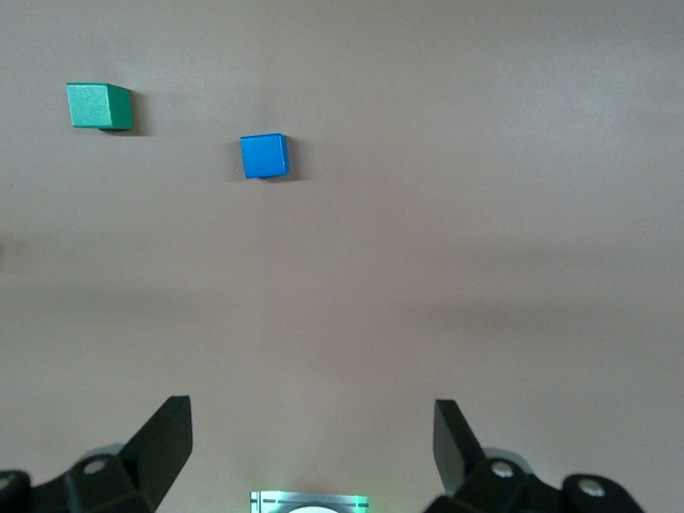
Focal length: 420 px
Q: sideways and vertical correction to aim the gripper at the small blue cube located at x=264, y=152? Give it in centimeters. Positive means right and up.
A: (-8.2, 14.7)
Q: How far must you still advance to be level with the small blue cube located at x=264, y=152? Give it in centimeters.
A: 35.2
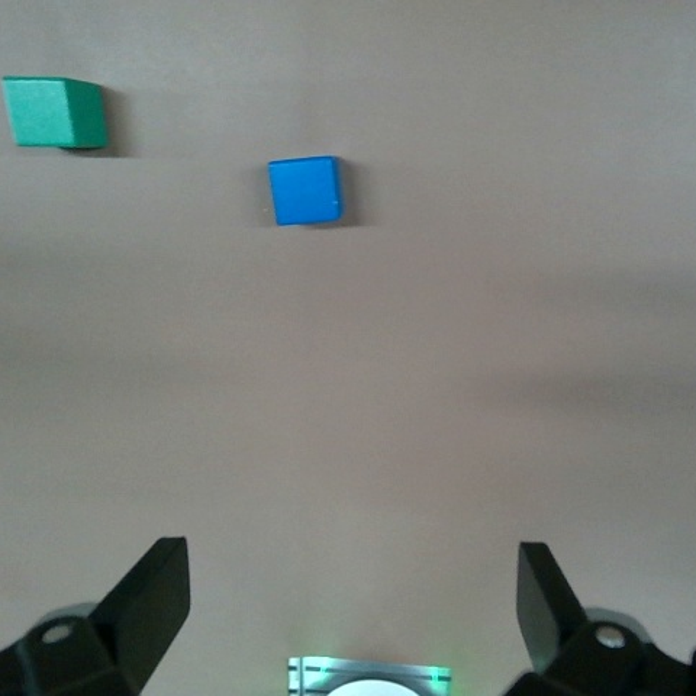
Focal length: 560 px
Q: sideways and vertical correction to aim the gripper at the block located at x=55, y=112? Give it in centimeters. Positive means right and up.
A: (-24.7, 21.0)
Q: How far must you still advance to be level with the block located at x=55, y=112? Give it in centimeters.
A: 28.9
